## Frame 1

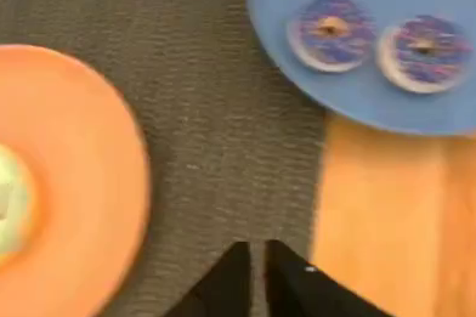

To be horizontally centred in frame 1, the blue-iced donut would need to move left.
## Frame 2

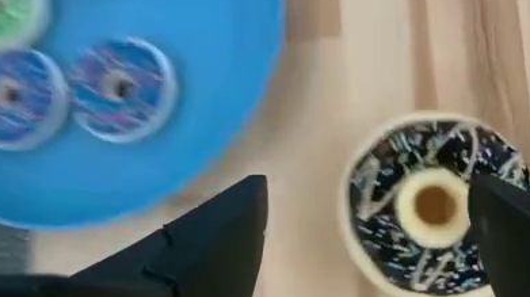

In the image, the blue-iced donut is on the left.
